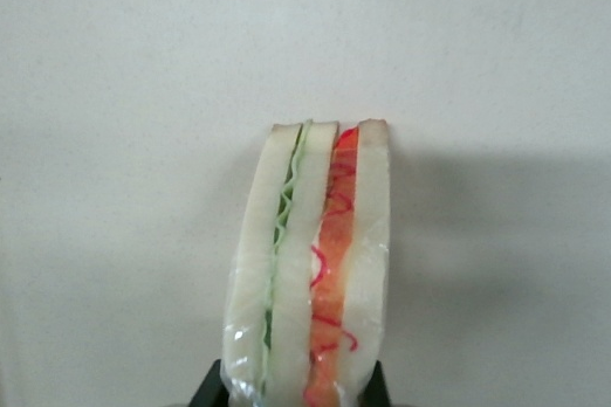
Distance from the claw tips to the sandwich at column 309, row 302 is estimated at 4.5 cm.
